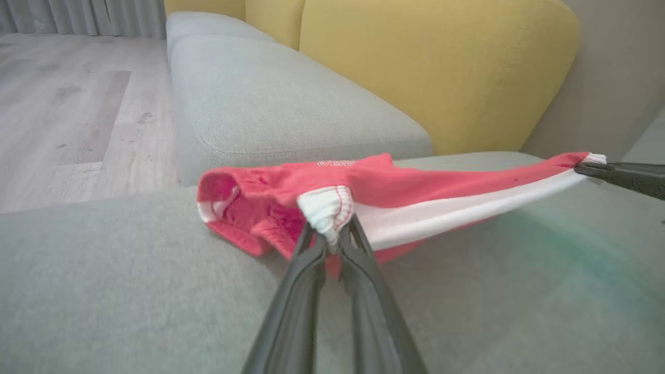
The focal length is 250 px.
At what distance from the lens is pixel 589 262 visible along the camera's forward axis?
0.256 metres

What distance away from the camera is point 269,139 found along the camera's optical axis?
442 mm

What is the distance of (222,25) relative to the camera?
143.8 centimetres

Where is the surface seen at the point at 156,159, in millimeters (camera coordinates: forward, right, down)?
(903, -642, -140)

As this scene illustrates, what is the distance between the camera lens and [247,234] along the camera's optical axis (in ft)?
0.668

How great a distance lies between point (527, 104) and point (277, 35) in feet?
4.717

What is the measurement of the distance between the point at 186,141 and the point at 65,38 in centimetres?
295.6

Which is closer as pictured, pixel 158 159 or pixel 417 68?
pixel 417 68

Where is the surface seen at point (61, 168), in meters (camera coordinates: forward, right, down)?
(0.785, -0.889, -0.099)

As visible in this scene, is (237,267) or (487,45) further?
(487,45)

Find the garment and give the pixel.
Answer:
(333, 197)

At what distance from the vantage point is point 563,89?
2.186ft

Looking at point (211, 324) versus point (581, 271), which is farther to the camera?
point (581, 271)

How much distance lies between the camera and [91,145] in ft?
2.985

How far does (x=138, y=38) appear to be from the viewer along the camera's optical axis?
95.05 inches

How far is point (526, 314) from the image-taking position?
0.622 feet

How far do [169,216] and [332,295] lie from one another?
16.3 cm

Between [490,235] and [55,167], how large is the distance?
1202 millimetres
